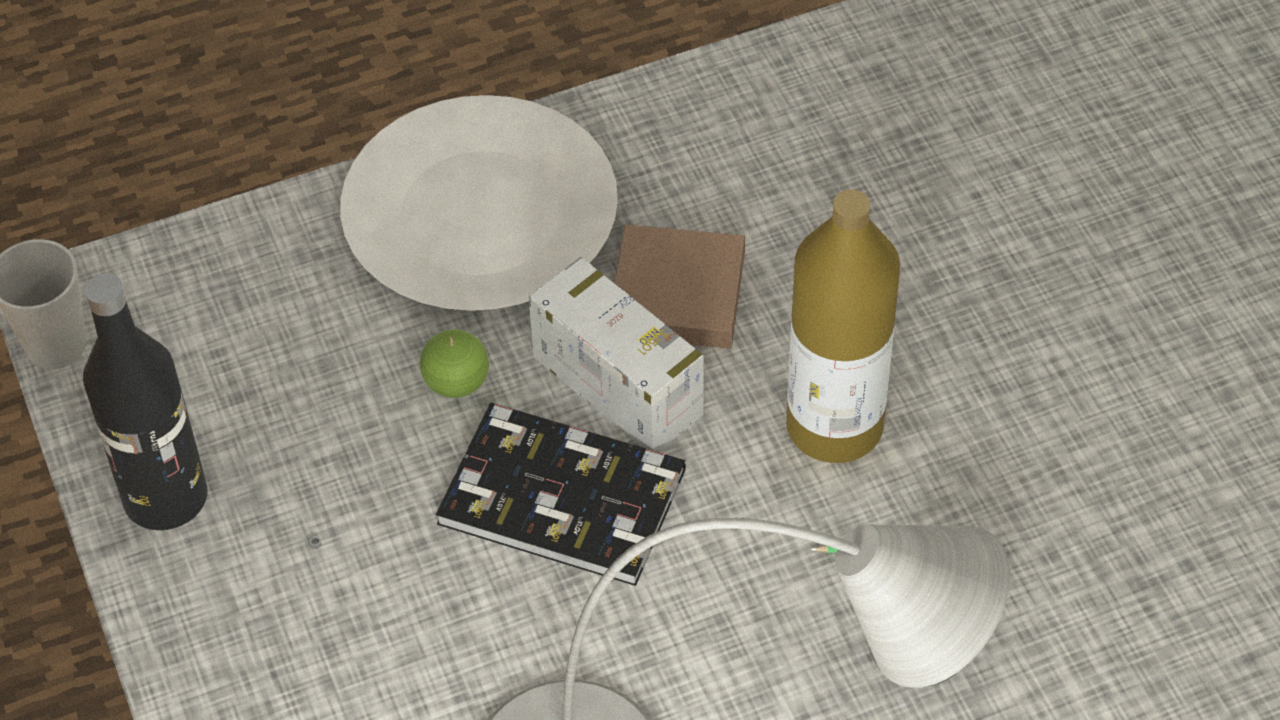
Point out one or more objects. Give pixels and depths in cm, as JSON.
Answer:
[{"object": "bottle", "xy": [141, 415], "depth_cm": 217.8}]

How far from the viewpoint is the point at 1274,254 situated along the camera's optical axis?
2.479 meters

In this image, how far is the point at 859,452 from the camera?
92.25 inches

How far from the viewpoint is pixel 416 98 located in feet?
11.372

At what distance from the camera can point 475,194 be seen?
253.2 centimetres

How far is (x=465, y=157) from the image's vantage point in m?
2.559

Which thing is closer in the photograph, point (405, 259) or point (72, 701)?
point (405, 259)

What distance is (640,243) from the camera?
8.081 feet

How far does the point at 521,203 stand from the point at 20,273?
47.4 cm

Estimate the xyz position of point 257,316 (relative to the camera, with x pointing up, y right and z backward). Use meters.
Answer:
(0.041, -0.357, -2.455)

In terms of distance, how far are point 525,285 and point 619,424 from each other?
0.581 ft

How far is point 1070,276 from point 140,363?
874 millimetres

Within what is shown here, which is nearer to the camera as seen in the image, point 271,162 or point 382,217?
point 382,217

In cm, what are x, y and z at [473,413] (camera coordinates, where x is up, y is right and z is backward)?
(-4.8, -15.1, -238.6)

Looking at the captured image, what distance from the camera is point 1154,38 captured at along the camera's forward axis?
2642mm

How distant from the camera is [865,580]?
1830 mm

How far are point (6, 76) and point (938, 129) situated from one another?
147.1cm

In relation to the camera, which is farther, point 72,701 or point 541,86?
point 541,86
